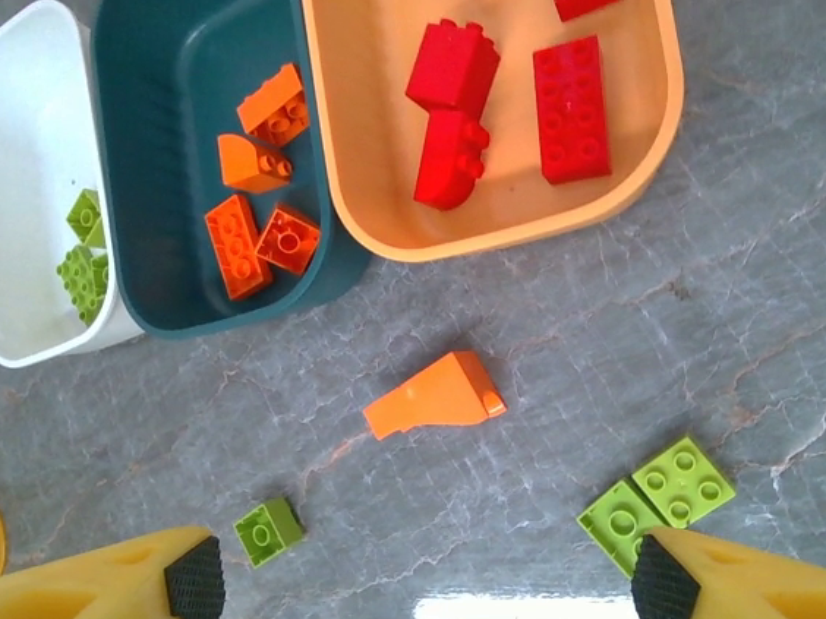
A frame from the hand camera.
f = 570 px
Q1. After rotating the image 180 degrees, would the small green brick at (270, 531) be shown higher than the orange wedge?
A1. yes

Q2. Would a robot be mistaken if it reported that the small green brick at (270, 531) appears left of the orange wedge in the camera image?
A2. no

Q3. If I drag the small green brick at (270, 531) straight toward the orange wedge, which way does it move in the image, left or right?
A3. right

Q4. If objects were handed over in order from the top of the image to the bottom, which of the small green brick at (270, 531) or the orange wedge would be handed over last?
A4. the small green brick

